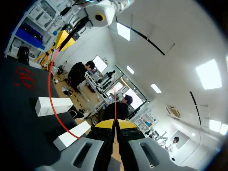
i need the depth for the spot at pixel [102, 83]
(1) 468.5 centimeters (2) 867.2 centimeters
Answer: (1)
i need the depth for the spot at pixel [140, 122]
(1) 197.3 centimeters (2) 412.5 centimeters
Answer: (2)
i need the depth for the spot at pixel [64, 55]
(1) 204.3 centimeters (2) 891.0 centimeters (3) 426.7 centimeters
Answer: (1)
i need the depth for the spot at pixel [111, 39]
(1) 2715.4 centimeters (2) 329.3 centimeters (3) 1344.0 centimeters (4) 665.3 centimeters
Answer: (2)
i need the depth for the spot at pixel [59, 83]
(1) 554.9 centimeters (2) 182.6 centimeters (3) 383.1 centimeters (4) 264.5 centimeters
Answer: (2)
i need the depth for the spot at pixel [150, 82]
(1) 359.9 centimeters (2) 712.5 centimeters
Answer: (1)
